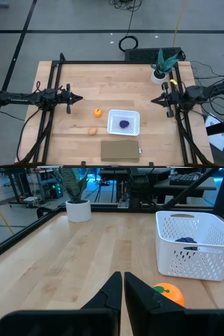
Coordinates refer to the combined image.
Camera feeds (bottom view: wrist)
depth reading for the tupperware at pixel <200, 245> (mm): 261
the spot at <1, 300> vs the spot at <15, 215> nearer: spot at <1, 300>
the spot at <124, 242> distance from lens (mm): 458
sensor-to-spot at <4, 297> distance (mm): 274
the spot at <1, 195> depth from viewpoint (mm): 4067
